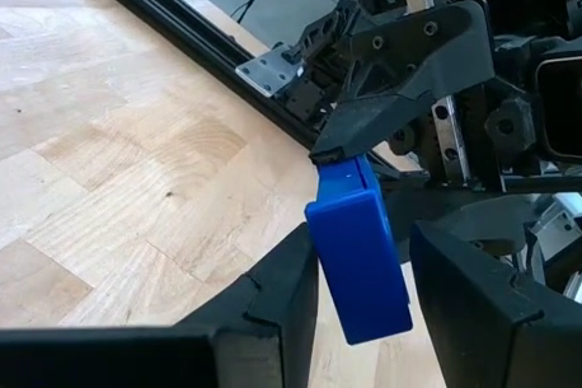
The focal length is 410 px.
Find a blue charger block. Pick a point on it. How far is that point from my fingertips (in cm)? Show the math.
Where the fingertips would meet: pixel (363, 235), depth ≈ 11.0 cm
Blue charger block: pixel (348, 223), depth ≈ 8.5 cm
Ahead = object depth − fingertip depth = 8.5 − 11.0 = -2.5 cm
Right of the fingertips ≈ -0.5 cm
Down from the fingertips ≈ -0.7 cm
Distance = √(ahead² + right² + down²) = √((-2.5)² + (-0.5)² + (-0.7)²) = 2.6 cm
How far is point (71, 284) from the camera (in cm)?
21.7
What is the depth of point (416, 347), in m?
0.346
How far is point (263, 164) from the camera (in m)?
0.400
